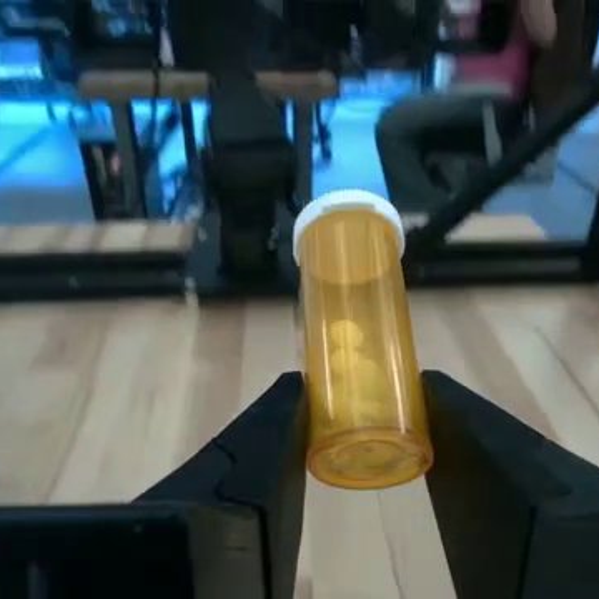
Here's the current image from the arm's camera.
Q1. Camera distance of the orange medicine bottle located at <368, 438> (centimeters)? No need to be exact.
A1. 9 centimeters.

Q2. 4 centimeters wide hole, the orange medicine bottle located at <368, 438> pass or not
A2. Yes.

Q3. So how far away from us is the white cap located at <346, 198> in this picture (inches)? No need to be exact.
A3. 5 inches.

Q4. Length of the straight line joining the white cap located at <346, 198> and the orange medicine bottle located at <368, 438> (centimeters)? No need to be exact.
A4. 6 centimeters.

